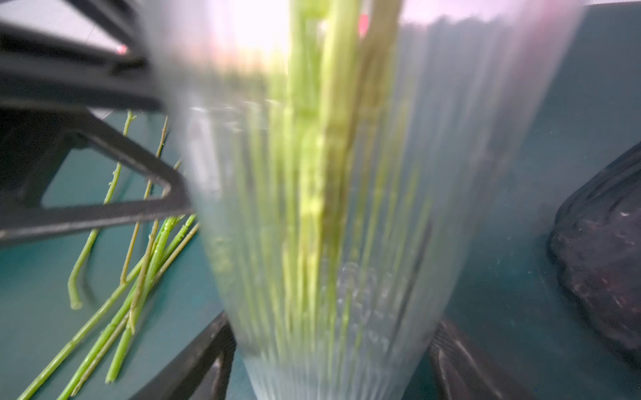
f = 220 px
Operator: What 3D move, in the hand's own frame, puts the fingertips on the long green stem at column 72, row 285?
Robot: 10.1 inches to the left / 3.4 inches down / 3.9 inches forward
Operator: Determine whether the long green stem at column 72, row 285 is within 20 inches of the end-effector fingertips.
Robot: yep
